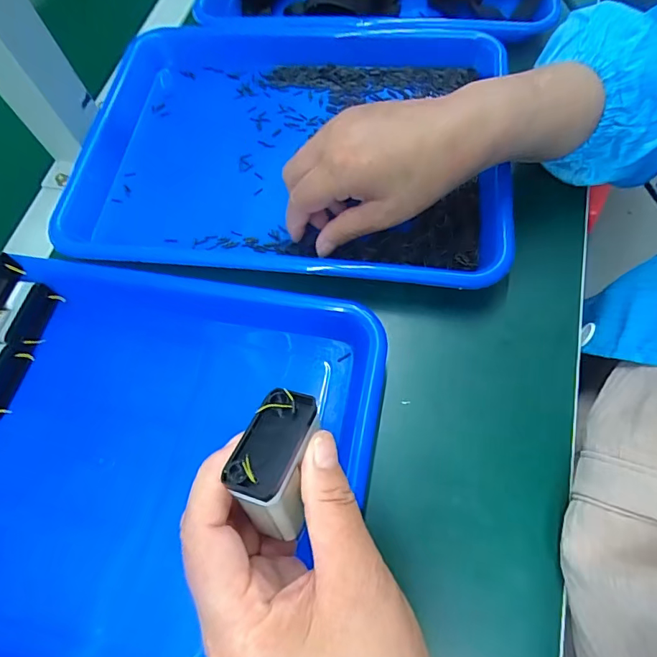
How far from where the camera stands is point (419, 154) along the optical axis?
0.27m

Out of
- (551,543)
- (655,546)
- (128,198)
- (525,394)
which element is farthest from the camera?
(128,198)

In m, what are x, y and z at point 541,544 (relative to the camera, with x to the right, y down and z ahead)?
(0.123, 0.124, 0.266)

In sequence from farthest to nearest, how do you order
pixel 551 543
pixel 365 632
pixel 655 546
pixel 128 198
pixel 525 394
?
pixel 128 198 → pixel 525 394 → pixel 551 543 → pixel 655 546 → pixel 365 632

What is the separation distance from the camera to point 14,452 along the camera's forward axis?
0.30 meters

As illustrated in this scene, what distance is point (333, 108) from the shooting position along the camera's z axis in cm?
40.3

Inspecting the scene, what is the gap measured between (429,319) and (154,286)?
0.19 meters

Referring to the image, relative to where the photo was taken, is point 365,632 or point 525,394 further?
point 525,394

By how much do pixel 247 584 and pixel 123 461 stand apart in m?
0.17

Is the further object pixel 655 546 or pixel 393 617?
pixel 655 546

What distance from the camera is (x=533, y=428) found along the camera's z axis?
0.28 meters

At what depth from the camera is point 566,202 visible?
1.142 feet

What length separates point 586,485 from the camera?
0.24 m

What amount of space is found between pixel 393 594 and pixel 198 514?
0.08 m

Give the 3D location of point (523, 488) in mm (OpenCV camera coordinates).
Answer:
(117, 96, 277)

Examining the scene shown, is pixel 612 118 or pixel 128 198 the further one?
pixel 128 198

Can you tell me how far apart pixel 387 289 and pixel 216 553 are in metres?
0.21

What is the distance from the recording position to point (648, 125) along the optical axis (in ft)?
0.95

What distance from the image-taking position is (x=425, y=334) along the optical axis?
317mm

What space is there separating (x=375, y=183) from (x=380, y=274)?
0.06 m

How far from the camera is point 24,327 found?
1.061ft

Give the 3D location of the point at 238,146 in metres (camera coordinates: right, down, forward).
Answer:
(-0.077, -0.156, 0.396)

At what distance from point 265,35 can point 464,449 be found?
0.39 metres
